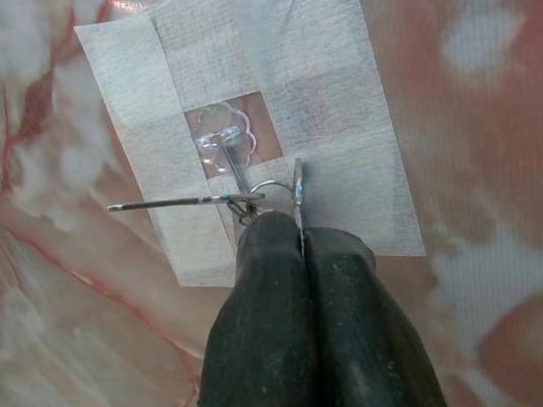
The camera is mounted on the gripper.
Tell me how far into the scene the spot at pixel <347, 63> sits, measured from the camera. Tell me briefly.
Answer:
Somewhere near 11.3 centimeters.
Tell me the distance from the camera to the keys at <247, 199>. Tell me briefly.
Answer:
Its depth is about 14.4 centimeters.
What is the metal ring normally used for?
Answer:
It is normally used to hold small items such as keys together.
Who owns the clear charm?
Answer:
I can't tell from the photo who owns it.
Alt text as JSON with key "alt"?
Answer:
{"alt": "A dark gripper at a metal ring with thin metal pieces and a clear flower-shaped charm, over a white sheet on a marbled surface"}
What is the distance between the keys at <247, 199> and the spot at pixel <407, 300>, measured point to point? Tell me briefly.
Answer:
About 6.4 centimeters.
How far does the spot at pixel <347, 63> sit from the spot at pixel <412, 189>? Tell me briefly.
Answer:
I get 4.0 centimeters.
